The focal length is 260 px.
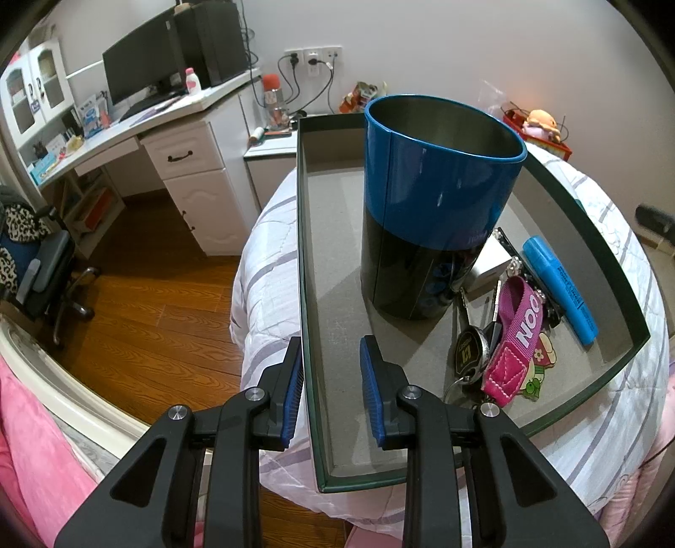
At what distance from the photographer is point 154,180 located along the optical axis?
1441 millimetres

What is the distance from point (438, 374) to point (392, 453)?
0.165 feet

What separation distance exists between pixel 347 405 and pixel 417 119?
0.486 feet

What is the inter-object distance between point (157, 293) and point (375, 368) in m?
1.285

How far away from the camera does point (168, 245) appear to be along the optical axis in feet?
4.071

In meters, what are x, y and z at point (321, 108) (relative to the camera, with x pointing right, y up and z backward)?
(-0.038, 0.771, -1.011)

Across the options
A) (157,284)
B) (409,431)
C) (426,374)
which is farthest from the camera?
(157,284)

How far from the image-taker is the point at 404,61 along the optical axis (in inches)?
30.21

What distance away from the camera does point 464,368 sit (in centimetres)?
11.9

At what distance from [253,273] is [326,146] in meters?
0.150

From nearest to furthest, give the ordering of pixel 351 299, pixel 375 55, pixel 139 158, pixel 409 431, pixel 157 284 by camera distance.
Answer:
pixel 409 431, pixel 351 299, pixel 375 55, pixel 157 284, pixel 139 158

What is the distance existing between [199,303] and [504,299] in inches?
43.46

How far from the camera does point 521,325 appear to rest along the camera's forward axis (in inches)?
4.38

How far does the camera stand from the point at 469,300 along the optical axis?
15.1 cm

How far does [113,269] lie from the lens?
1.193 metres

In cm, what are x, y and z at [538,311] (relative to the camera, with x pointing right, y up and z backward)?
(12.6, -2.1, -11.9)

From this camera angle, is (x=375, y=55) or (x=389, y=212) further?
(x=375, y=55)

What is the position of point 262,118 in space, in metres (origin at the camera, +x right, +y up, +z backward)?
(-0.292, 0.689, -0.951)

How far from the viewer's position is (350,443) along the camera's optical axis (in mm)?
113

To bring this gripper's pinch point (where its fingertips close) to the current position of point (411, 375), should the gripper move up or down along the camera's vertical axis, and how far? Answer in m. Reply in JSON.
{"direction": "down", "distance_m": 0.020}

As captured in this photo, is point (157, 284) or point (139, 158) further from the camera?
point (139, 158)

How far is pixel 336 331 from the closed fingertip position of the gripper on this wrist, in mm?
21

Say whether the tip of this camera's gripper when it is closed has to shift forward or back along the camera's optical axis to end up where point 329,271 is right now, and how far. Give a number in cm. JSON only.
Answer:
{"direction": "forward", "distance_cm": 4.6}

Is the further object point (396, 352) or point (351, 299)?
point (351, 299)

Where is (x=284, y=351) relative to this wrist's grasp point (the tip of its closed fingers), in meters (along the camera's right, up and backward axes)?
(-0.026, -0.009, -0.016)

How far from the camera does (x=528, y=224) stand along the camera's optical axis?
0.641 ft

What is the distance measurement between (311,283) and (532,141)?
3.881ft
